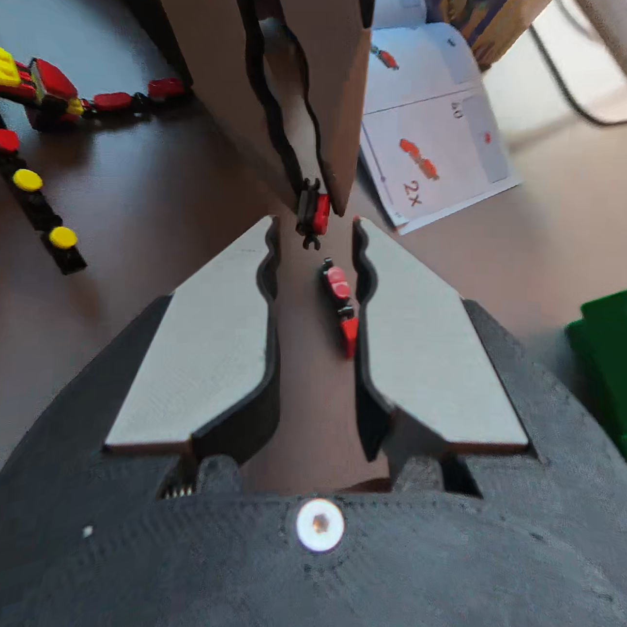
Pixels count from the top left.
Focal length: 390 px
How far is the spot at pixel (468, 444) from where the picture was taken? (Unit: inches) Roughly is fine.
3 inches
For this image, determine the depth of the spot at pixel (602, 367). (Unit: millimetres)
192 millimetres
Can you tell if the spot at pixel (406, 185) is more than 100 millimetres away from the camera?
yes
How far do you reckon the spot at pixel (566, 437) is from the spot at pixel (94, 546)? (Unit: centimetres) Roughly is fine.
7 centimetres
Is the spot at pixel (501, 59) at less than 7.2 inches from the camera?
no
